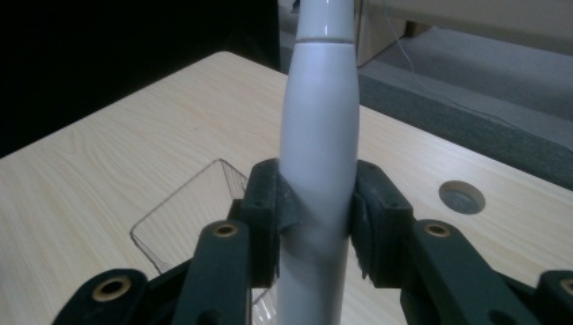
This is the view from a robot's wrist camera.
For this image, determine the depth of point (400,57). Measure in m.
Estimated at 1.62 m.
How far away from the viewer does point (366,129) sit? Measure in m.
Around 0.43 m.
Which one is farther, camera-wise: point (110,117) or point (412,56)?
Point (412,56) is further.
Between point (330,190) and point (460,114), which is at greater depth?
Point (460,114), I'd say.
